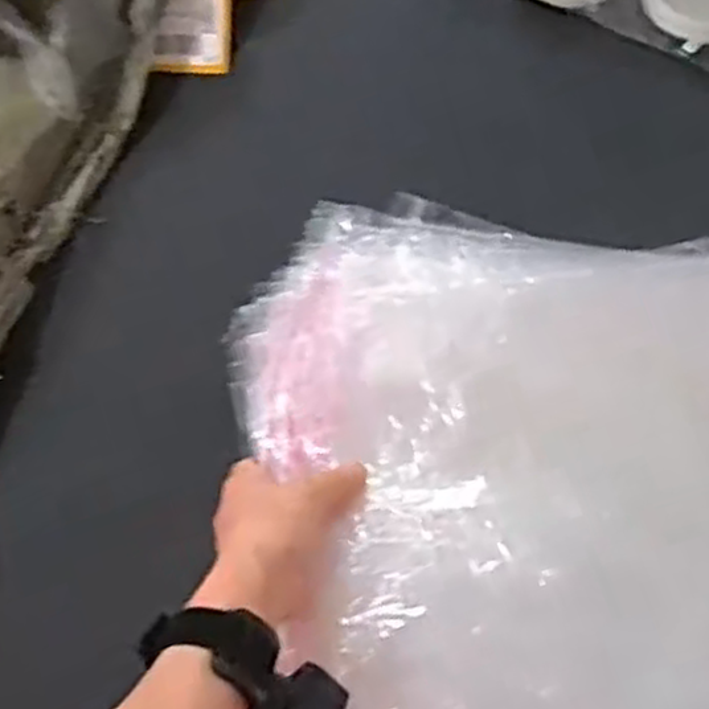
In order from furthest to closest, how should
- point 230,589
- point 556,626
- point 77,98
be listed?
1. point 77,98
2. point 556,626
3. point 230,589

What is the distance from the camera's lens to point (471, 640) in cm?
53.1

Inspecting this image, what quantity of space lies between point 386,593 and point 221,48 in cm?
43.0

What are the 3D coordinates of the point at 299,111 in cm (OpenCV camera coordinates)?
(-4.2, -19.2, 74.5)

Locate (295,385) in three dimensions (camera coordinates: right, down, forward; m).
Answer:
(-0.035, 0.018, 0.580)

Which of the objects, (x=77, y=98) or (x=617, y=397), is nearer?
(x=617, y=397)

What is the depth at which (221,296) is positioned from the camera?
0.716 metres

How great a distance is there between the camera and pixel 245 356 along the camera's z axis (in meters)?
0.599

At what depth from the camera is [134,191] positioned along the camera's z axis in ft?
2.285

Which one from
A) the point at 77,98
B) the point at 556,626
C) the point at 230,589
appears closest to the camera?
the point at 230,589

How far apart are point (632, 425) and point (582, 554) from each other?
81 mm

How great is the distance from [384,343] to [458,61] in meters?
0.290

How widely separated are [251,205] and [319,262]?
153mm

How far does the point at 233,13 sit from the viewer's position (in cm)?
73.1

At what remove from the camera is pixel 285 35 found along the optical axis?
74.5 cm

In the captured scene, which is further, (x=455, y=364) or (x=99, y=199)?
(x=99, y=199)

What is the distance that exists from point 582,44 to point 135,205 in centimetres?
36.2

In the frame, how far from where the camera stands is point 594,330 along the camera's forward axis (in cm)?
57.0

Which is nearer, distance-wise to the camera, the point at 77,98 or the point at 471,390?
the point at 471,390

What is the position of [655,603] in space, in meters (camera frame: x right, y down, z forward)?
(0.171, 0.140, 0.547)

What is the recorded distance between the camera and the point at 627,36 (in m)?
0.717

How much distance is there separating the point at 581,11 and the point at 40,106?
407 millimetres

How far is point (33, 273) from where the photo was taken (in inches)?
26.25
